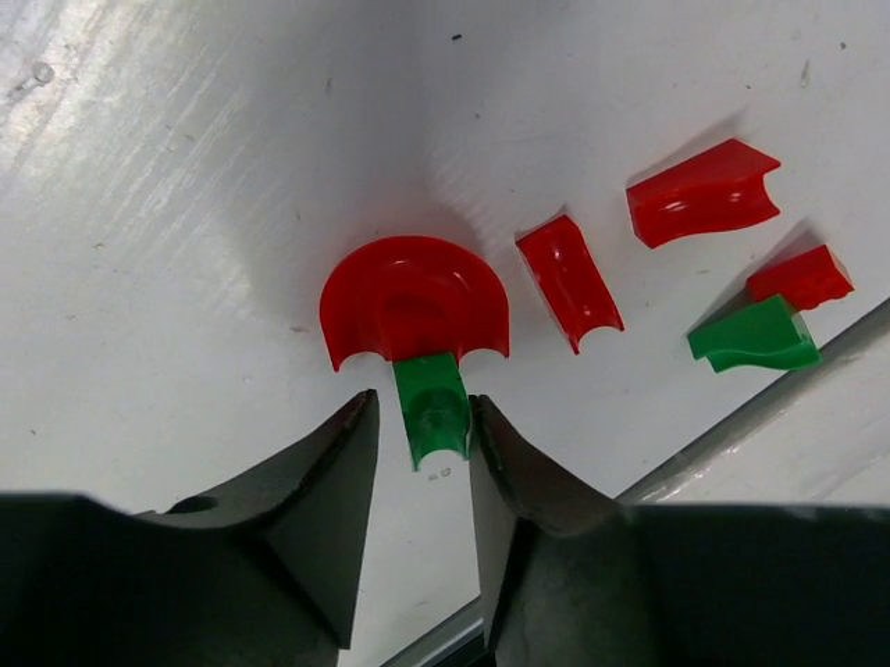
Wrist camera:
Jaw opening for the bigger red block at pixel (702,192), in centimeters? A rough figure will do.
2 centimeters.
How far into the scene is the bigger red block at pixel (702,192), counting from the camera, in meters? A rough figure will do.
0.14 meters.
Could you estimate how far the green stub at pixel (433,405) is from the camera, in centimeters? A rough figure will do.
13 centimeters.
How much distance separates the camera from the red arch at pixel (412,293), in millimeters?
135 millimeters.
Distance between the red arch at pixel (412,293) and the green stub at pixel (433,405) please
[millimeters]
28 millimeters.
